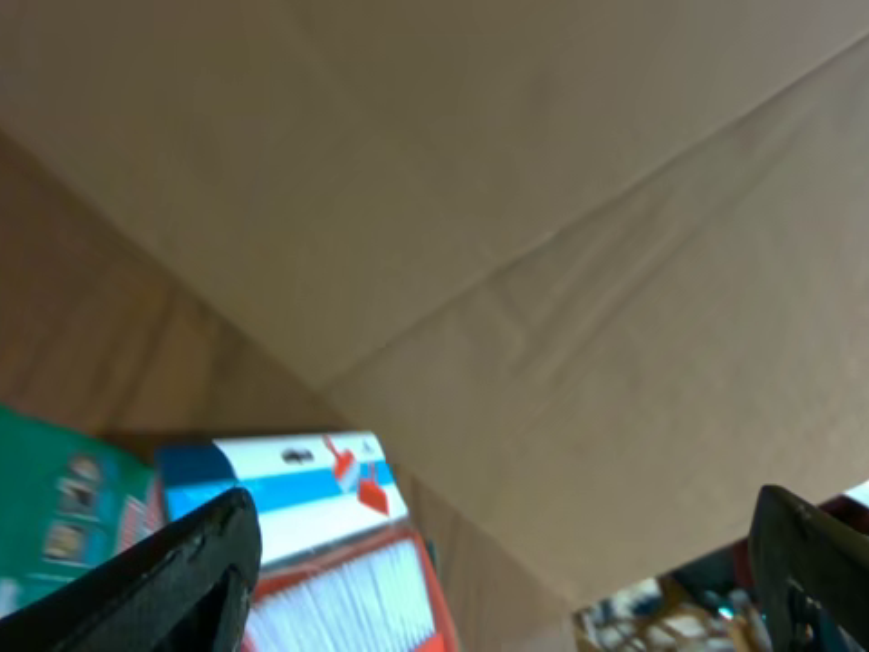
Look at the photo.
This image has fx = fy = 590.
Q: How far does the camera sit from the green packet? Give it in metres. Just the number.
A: 0.222
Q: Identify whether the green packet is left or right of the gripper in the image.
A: left
